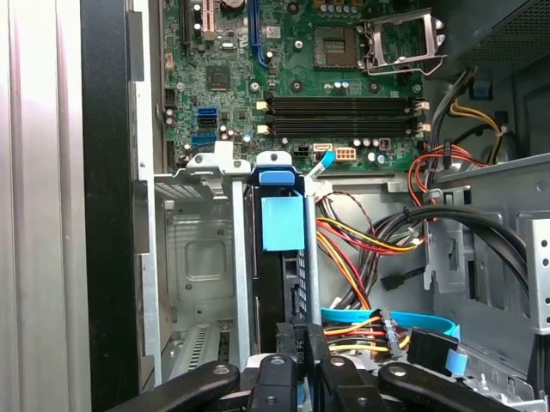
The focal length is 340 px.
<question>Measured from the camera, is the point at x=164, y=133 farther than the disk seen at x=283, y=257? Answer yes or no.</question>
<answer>yes</answer>
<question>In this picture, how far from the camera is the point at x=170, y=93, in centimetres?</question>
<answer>29.5 cm</answer>
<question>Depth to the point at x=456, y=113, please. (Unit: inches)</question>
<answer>11.7 in</answer>
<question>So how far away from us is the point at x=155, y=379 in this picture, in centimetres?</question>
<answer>14.6 cm</answer>
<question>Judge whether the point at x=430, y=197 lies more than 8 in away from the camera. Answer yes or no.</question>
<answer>yes</answer>
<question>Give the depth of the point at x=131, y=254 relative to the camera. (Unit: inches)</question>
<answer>5.6 in</answer>
